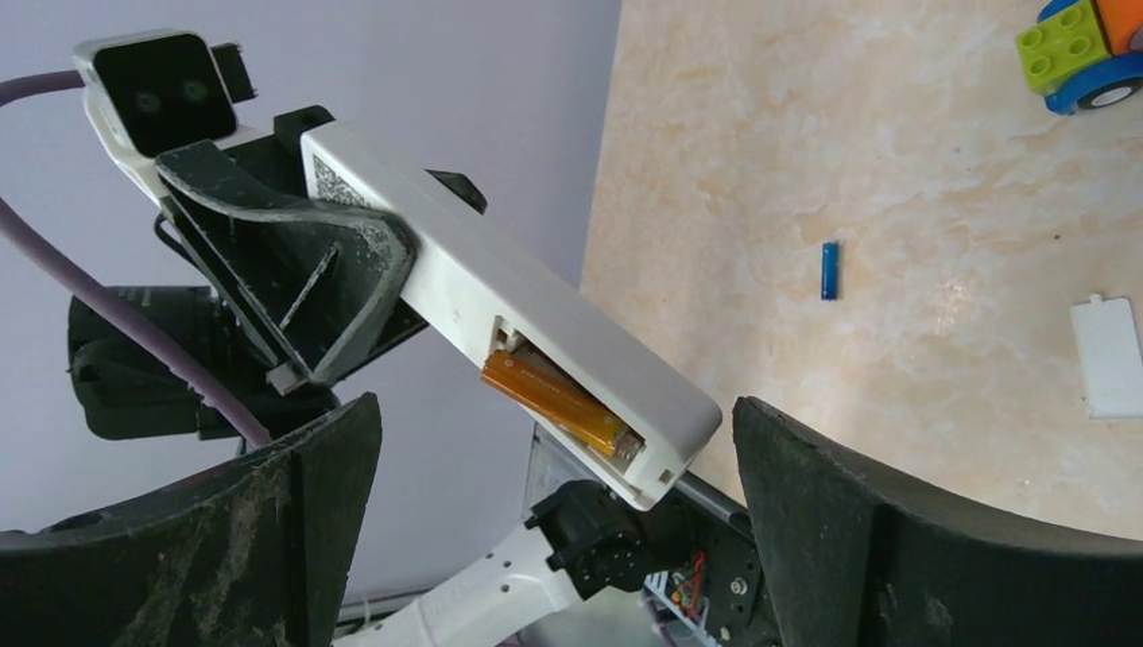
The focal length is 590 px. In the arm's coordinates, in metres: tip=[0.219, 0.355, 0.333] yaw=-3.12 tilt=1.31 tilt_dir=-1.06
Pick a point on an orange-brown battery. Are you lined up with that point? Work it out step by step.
Orange-brown battery: at (526, 383)
Going straight down, the gripper lands at: (581, 408)
Offset right in the image ≈ -0.012 m
Offset up in the image ≈ 0.006 m
Image right, in the arm's axes = (cos(yaw), sin(yaw)) = (cos(-3.12), sin(-3.12)) = (-1.000, -0.022)
Image up, in the arm's axes = (-sin(yaw), cos(yaw)) = (0.022, -1.000)
Move = offset right · image right + offset up · image up = -0.012 · (-1.000, -0.022) + 0.006 · (0.022, -1.000) = (0.012, -0.006) m
New position = tip + move = (0.219, 0.355) + (0.012, -0.006) = (0.231, 0.349) m
Length of the move = √(0.012² + (-0.006)²) = 0.013 m
Lined up (within 0.02 m)? 0.013 < 0.02, so yes
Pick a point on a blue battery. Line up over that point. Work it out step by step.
Blue battery: at (830, 248)
Going straight down, the gripper lands at: (581, 408)
Offset right in the image ≈ -0.132 m (measured in the arm's xy plane; from this camera angle, the point appears right of the landing spot)
Offset up in the image ≈ 0.122 m
Image right, in the arm's axes = (cos(yaw), sin(yaw)) = (cos(-3.12), sin(-3.12)) = (-1.000, -0.022)
Image up, in the arm's axes = (-sin(yaw), cos(yaw)) = (0.022, -1.000)
Move = offset right · image right + offset up · image up = -0.132 · (-1.000, -0.022) + 0.122 · (0.022, -1.000) = (0.135, -0.119) m
New position = tip + move = (0.219, 0.355) + (0.135, -0.119) = (0.354, 0.236) m
Length of the move = √(0.135² + (-0.119)²) = 0.180 m
Lined up before moving (within 0.02 m)? 0.180 ≥ 0.02, so no
